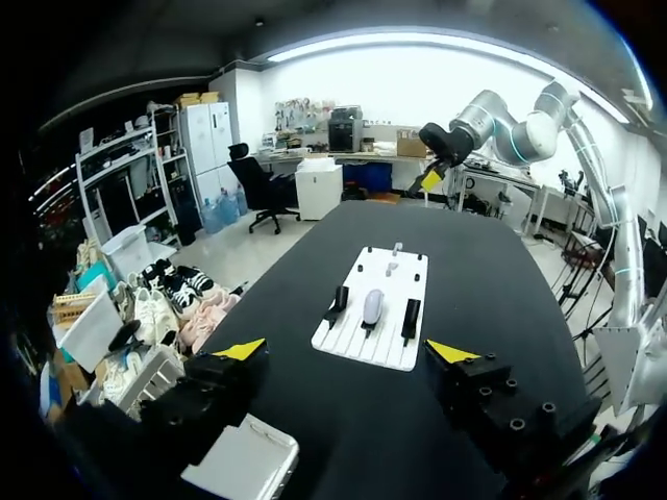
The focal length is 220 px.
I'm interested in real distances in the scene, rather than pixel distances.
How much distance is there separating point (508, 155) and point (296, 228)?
2307mm

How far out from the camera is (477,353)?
28.4 centimetres

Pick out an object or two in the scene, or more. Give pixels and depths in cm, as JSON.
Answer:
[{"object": "board", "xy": [391, 349], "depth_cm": 30.3}]

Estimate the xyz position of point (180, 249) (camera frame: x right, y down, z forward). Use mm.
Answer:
(-2179, -169, 2242)

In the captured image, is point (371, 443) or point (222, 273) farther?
point (222, 273)

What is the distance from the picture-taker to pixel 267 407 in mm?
232

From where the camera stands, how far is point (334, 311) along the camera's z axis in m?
0.344

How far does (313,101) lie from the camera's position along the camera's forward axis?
8.904 ft

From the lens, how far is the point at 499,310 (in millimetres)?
350

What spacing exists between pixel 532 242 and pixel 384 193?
2.146m

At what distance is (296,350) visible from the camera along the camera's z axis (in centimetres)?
31.5

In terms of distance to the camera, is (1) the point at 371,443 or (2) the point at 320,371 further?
(2) the point at 320,371

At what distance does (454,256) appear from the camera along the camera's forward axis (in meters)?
0.510

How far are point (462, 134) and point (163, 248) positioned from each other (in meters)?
1.667

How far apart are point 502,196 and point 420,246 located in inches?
111.36

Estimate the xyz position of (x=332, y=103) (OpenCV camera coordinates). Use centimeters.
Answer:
(-23.8, -236.8, 265.2)

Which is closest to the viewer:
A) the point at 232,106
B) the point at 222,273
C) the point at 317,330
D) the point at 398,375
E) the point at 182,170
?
the point at 398,375

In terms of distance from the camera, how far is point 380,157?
2.367 m
